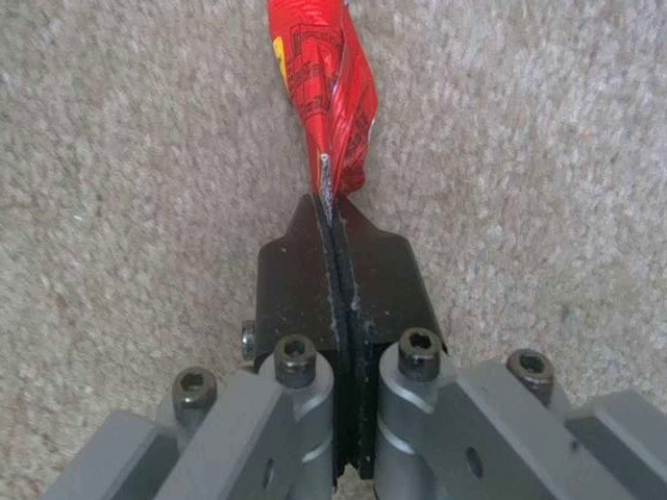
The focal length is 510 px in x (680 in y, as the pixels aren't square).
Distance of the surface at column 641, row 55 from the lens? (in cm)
Approximately 16.7 centimeters.
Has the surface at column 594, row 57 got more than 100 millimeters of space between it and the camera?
yes
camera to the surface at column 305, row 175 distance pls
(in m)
It's roughly 0.163 meters from the lens.
